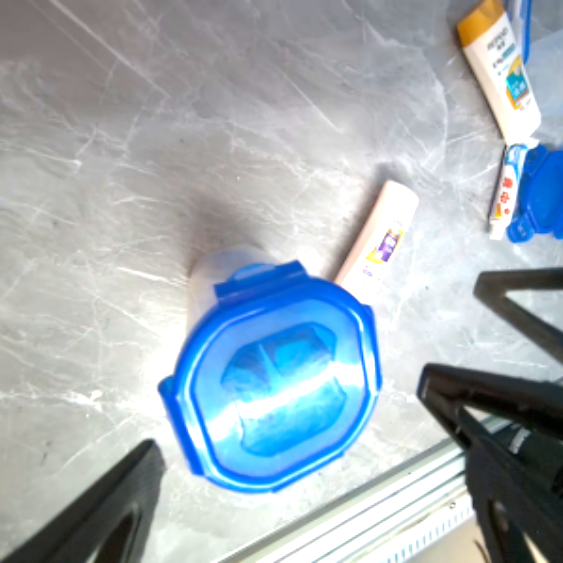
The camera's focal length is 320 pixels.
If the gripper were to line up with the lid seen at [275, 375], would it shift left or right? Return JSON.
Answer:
{"result": "left"}
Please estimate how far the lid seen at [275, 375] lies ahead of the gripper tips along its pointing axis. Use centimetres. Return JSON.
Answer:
{"result_cm": 2.4}
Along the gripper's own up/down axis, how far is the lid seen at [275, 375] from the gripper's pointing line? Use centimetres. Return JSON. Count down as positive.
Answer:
{"down_cm": -0.7}
